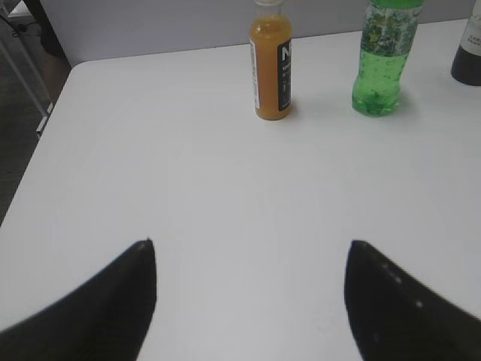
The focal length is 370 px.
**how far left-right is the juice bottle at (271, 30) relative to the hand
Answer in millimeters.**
Right by 27 mm

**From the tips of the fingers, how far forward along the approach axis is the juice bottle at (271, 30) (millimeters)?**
327 mm

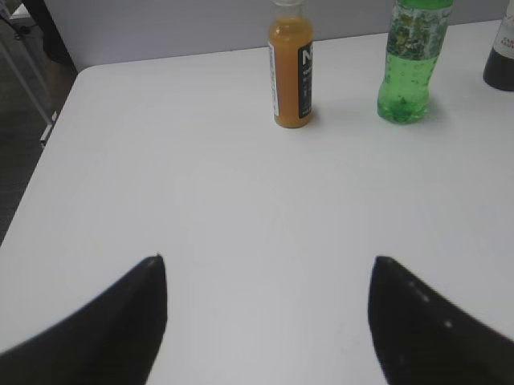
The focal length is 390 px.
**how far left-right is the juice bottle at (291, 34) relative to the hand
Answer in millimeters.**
Right by 29 mm

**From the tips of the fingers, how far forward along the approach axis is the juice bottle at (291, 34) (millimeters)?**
326 mm

